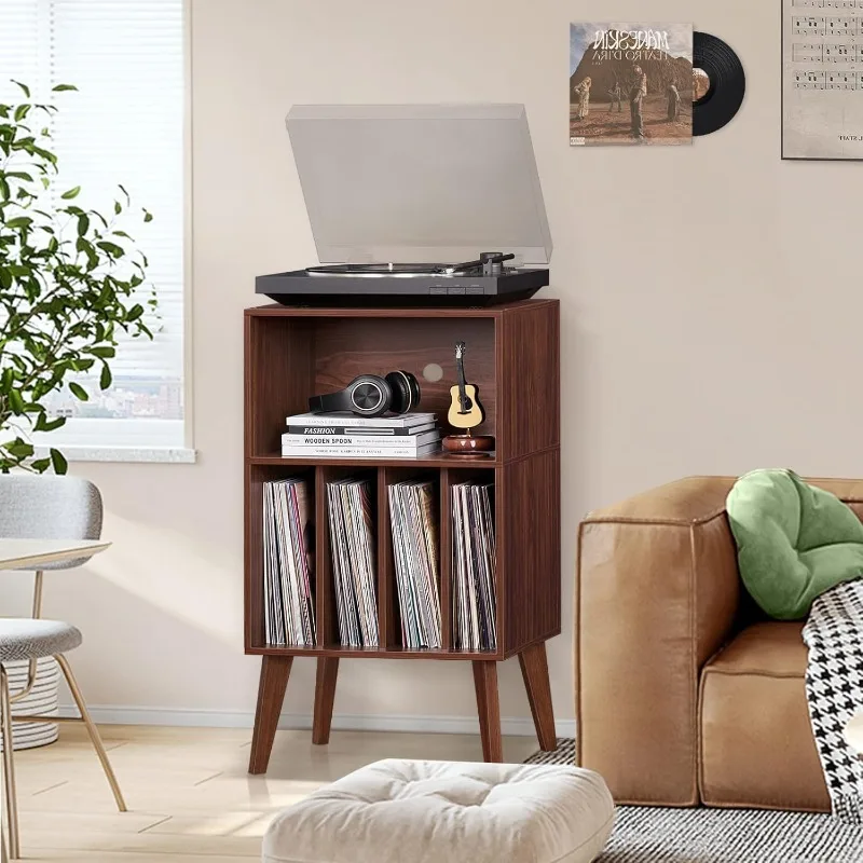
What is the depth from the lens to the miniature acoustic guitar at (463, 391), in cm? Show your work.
Opposite edges: (463, 342), (454, 428)
Real span across the view ≈ 21.2 cm
Span in pixels = √((463 − 454)² + (428 − 342)²) = 86 px
Focal length ≈ 2610 px
Distance = focal length × real span / span in pixels = 2610 × 21.2 / 86 = 643.4 cm
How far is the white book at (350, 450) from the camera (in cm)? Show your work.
Opposite edges: (281, 453), (437, 450)
Real span across the view ≈ 37.6 cm
Span in pixels = √((437 − 281)² + (453 − 450)²) = 156 px
Distance = focal length × real span / span in pixels = 2610 × 37.6 / 156 = 629.1 cm
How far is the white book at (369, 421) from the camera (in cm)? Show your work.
Opposite edges: (285, 421), (436, 419)
Real span across the view ≈ 36.3 cm
Span in pixels = √((436 − 285)² + (421 − 419)²) = 151 px
Distance = focal length × real span / span in pixels = 2610 × 36.3 / 151 = 627.4 cm
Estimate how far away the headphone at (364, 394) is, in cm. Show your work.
Opposite edges: (309, 401), (420, 390)
Real span across the view ≈ 27.4 cm
Span in pixels = √((420 − 309)² + (401 − 390)²) = 112 px
Distance = focal length × real span / span in pixels = 2610 × 27.4 / 112 = 638.5 cm
